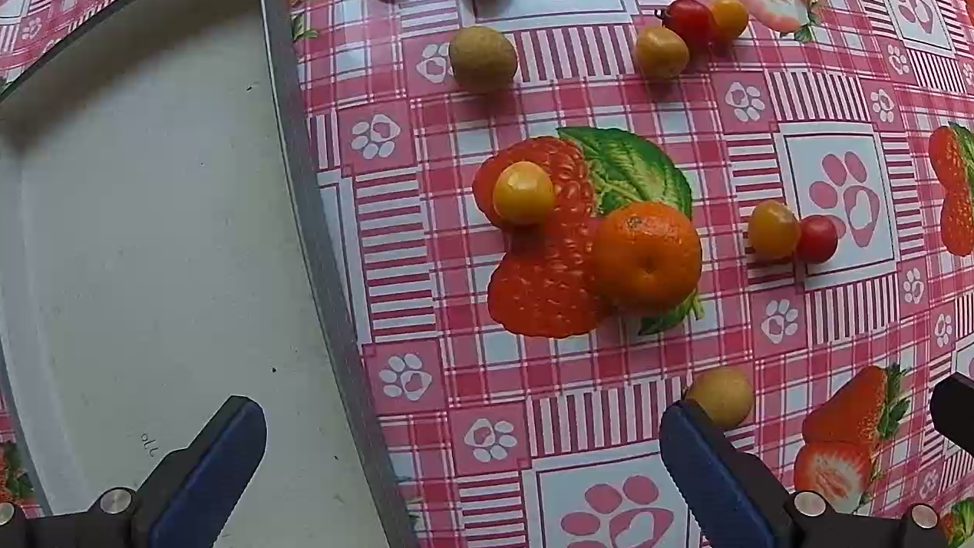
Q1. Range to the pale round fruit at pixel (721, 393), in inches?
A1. 5.9in.

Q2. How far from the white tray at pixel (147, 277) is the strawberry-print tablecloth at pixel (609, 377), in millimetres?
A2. 208mm.

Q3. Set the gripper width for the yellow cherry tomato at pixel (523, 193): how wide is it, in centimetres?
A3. 2.3cm.

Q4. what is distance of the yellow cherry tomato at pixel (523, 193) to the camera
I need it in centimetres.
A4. 16.2cm.

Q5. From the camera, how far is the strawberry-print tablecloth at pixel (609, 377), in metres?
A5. 0.174m.

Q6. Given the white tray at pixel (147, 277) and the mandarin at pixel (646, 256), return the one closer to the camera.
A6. The mandarin.

